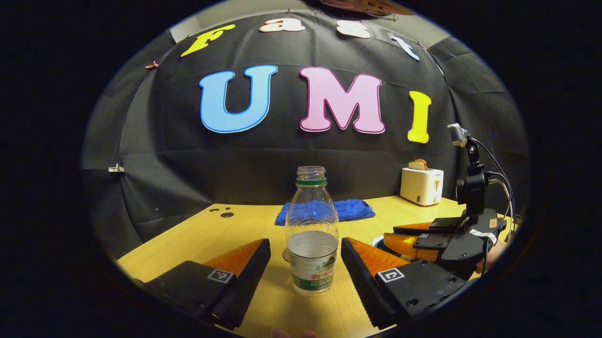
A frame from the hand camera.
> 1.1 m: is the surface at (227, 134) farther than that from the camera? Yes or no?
no
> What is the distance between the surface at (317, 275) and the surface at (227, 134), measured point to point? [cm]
55.2
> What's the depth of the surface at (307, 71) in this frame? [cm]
45.6
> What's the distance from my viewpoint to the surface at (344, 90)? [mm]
487
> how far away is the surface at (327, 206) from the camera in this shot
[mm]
147
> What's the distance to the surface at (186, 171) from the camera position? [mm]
517
